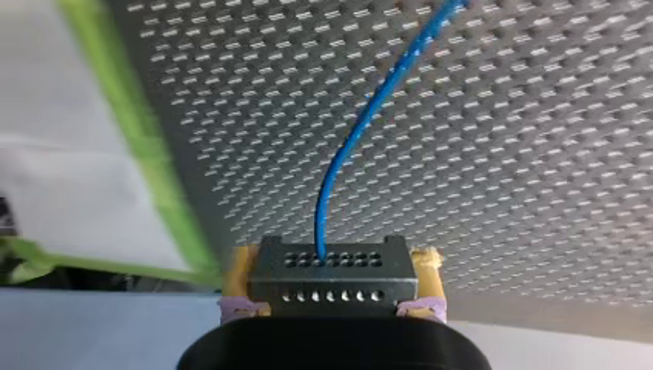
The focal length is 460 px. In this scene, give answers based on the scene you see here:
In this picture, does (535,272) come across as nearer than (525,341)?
Yes

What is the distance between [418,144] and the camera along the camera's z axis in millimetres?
362

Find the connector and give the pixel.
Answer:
(331, 279)

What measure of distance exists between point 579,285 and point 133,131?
0.438m

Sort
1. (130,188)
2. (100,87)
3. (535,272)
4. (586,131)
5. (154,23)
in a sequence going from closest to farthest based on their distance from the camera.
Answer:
(586,131) → (154,23) → (100,87) → (535,272) → (130,188)

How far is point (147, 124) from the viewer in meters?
0.419

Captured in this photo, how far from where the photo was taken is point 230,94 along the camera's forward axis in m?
0.372

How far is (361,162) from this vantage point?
0.390 m

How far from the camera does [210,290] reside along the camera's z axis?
0.602 metres

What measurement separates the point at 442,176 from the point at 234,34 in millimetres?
194

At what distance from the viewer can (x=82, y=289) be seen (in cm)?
70.0

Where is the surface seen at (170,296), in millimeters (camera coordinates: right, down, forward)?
(-203, 127, 598)

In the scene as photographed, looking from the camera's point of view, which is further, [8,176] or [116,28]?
[8,176]

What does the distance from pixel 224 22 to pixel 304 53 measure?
0.197 ft

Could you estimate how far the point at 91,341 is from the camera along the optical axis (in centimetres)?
69.2

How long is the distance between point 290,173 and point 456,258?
17.8 cm

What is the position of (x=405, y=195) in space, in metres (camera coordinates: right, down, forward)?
(0.067, -0.003, 0.403)

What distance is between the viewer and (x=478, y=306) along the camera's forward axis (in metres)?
0.488
